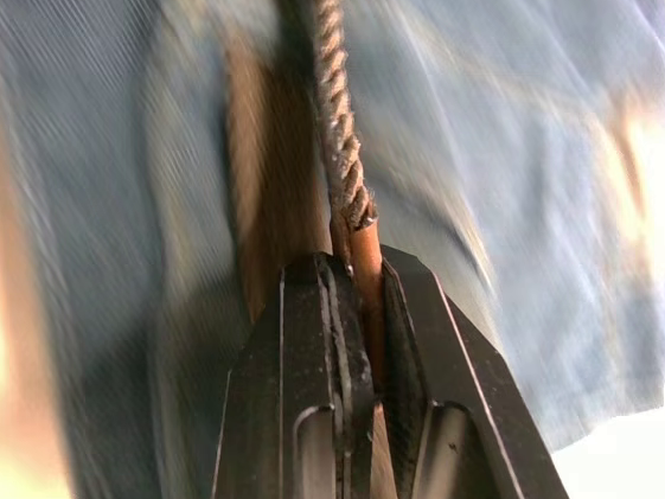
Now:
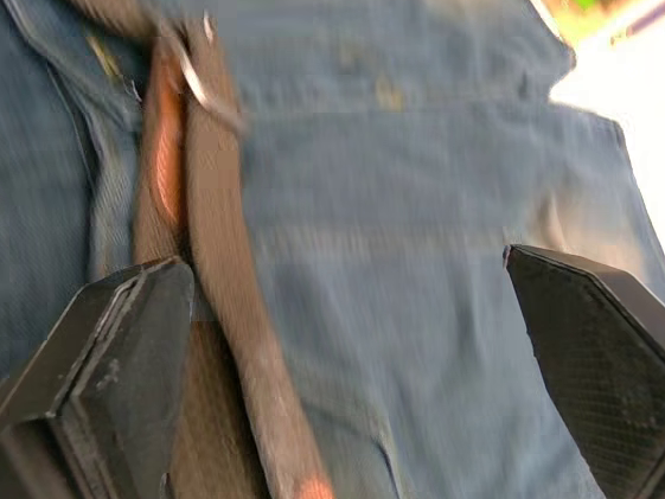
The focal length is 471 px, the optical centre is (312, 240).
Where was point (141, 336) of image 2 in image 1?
on the gripper
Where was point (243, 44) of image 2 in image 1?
out of view
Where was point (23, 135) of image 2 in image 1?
out of view
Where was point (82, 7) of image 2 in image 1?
out of view
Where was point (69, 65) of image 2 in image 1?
out of view
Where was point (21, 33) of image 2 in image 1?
out of view
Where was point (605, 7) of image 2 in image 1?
out of view
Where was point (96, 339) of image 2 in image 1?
on the gripper
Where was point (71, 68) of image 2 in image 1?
out of view
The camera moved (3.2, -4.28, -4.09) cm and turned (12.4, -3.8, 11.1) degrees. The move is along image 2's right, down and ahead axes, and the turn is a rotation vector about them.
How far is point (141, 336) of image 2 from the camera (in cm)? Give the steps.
Match in image 1: it moves with the camera, so can't triangulate
Estimated depth ≈ 7.0 cm
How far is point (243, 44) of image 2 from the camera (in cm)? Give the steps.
Match in image 1: out of view, so can't triangulate
Estimated depth ≈ 23.6 cm
